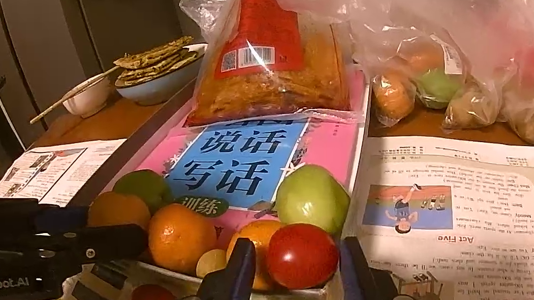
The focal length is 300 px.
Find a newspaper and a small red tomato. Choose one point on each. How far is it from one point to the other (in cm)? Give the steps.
Newspaper: pixel (50, 173), depth ≈ 33.5 cm
Small red tomato: pixel (301, 257), depth ≈ 11.2 cm
Gap in the image plane ≈ 37.2 cm
Depth gap = 33.5 - 11.2 = 22.3 cm
Distance = sqrt(gap in the image plane^2 + depth gap^2) = sqrt(37.2^2 + 22.3^2) = 43.4 cm
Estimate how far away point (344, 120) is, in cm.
27.9
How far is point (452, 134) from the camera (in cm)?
25.5
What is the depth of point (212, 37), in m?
0.452
